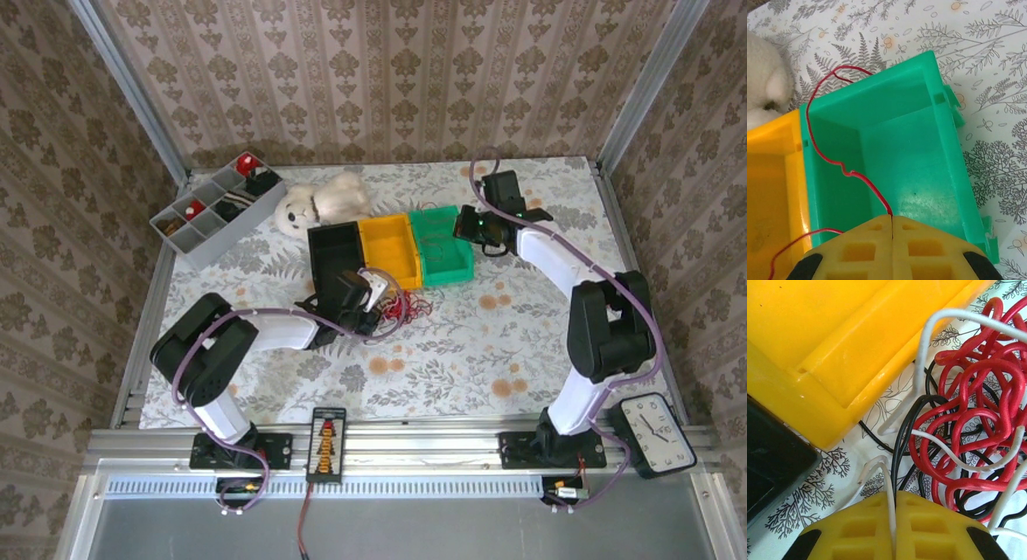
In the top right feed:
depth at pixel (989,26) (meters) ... 0.209
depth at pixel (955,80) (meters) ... 0.217
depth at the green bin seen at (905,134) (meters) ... 0.228
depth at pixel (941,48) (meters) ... 0.228
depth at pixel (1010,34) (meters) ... 0.200
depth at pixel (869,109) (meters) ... 0.200
